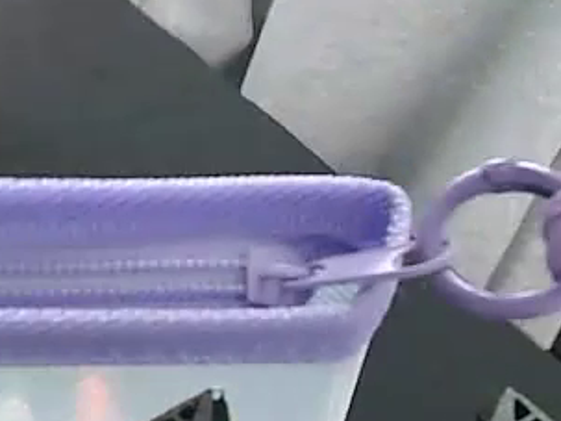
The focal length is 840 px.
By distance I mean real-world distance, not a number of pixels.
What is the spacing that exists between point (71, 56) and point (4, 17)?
0.047m

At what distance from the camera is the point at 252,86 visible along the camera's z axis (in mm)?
768

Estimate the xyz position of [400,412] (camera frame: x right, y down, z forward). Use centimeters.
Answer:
(6.1, 10.3, 42.1)

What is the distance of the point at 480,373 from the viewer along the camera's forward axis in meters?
0.469

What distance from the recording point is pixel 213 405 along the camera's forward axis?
12.9cm

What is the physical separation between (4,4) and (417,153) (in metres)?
0.365

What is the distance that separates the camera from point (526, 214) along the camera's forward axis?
27.73 inches

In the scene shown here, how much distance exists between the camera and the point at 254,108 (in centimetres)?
58.8

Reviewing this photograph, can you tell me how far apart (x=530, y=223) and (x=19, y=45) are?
16.89 inches

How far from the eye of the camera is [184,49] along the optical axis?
1.996 feet

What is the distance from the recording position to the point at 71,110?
0.496 meters

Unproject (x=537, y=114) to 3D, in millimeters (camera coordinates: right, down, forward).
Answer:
(211, -78, 692)

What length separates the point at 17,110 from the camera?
1.558 ft

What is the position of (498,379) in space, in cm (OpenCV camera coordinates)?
(12.4, 9.6, 47.2)

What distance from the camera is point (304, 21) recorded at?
0.726 metres

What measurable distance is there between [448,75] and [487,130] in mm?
57

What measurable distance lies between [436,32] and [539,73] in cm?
9.0

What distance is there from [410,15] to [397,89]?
0.061 m
